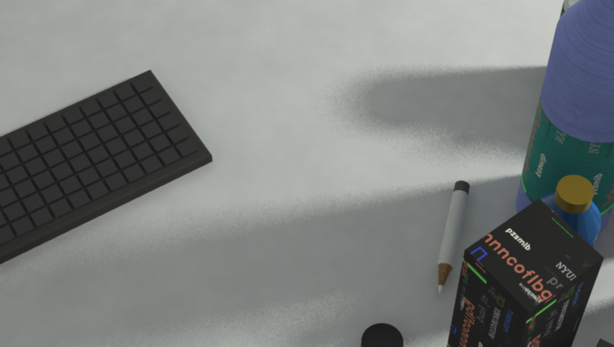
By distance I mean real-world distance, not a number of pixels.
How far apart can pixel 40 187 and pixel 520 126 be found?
0.471 meters

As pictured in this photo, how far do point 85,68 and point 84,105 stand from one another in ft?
0.222

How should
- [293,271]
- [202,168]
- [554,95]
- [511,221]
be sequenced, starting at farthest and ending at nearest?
[202,168] > [293,271] > [554,95] > [511,221]

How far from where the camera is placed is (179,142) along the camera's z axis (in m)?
1.127

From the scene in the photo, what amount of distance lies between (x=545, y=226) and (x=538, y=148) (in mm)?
184

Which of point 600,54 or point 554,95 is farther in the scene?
point 554,95

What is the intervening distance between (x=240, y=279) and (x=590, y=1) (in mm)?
396

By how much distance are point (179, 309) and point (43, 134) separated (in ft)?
0.775

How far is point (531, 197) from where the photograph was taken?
1046 mm

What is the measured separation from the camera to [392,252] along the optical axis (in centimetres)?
106.8

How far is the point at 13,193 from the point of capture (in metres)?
1.091

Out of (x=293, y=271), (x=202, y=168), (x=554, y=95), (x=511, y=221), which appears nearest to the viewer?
(x=511, y=221)

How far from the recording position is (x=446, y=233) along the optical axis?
1.066 m

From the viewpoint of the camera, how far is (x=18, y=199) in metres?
1.090

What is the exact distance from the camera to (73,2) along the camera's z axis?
1262 mm

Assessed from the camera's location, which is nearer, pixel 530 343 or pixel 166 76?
pixel 530 343

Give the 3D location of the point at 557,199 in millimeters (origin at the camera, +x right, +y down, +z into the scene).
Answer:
(205, 21, 951)

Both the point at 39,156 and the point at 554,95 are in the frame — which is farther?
the point at 39,156

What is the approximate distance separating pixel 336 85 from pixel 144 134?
203 millimetres

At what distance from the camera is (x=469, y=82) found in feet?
3.900

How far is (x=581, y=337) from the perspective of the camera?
1.014 m

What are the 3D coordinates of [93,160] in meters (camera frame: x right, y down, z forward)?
(-0.205, -0.013, 1.113)

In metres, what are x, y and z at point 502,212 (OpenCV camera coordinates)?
(0.184, 0.036, 1.093)
